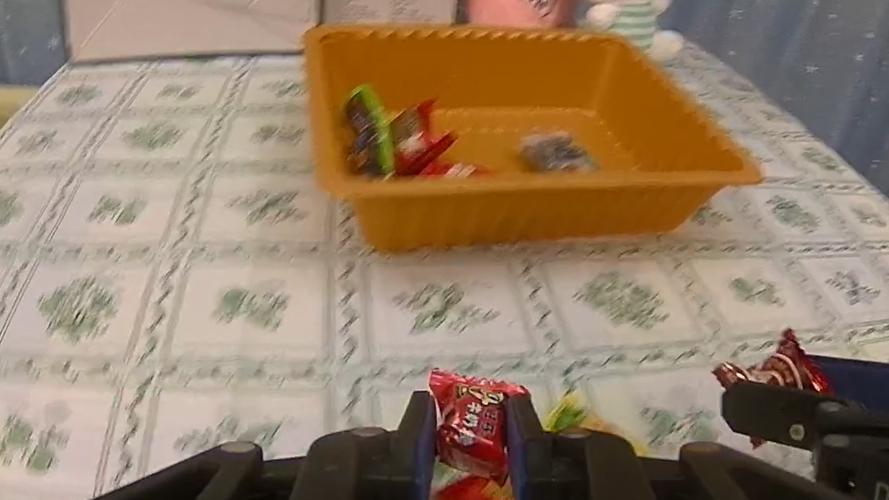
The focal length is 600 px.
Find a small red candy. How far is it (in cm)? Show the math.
Pixel: (477, 420)
Edge pixels: (457, 470), (479, 377)
Span in pixels = sqrt((479 - 457)**2 + (470 - 377)**2) = 96 px
Actual span ~ 2.4 cm
Depth = focal length * actual span / span in pixels = 600 * 2.4 / 96 = 15.0 cm
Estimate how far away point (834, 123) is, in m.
0.90
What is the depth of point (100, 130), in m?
0.40
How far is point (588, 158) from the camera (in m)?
0.41
